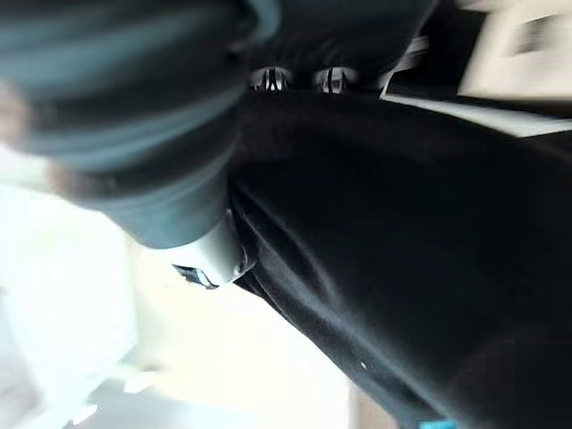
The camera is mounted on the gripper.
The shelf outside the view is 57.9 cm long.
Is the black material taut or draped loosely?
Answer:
draped loosely, with folds
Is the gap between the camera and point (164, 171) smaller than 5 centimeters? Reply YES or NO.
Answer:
NO.
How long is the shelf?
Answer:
57.9 cm
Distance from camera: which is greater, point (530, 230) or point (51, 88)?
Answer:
Point (530, 230).
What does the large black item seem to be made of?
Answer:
fabric
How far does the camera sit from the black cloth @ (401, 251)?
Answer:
7.6 centimeters.
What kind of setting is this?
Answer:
a brightly lit indoor space
